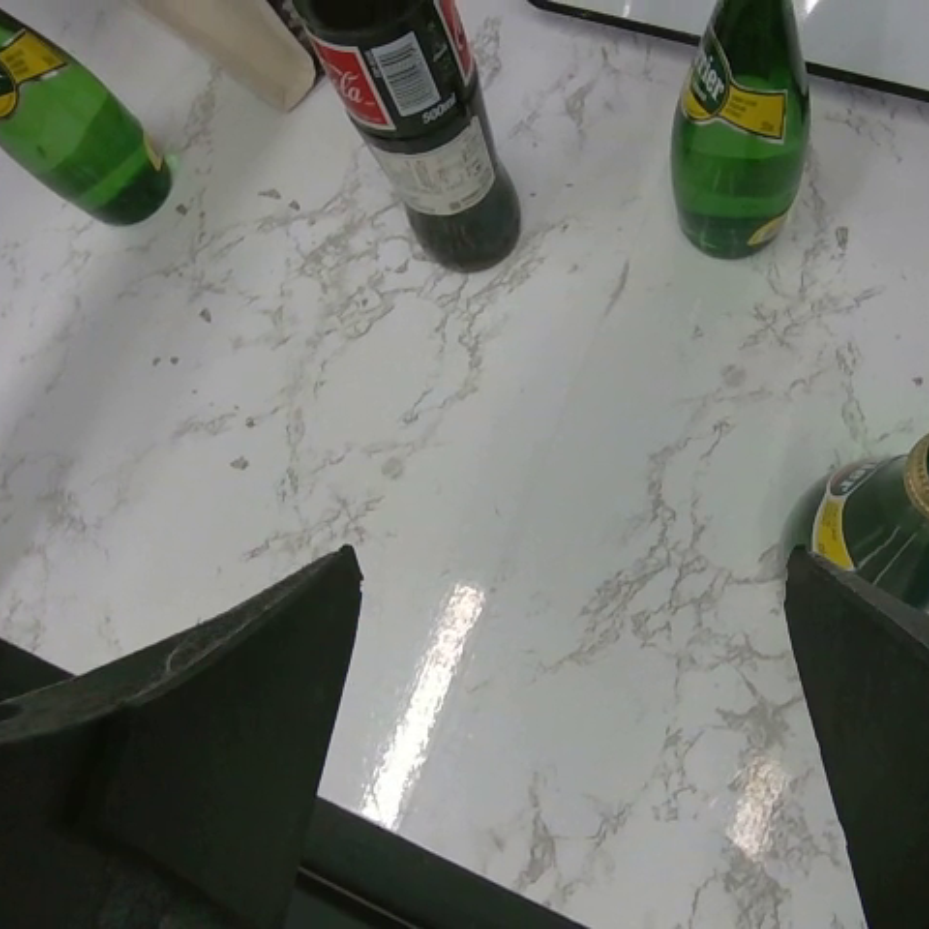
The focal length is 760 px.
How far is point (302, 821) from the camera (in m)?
0.121
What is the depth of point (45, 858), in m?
0.065
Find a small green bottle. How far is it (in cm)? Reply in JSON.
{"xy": [29, 95], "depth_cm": 40.0}
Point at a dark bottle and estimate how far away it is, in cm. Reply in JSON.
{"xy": [395, 57], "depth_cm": 30.0}
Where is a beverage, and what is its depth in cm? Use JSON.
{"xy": [744, 115], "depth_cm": 33.1}
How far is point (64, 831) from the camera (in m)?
0.067
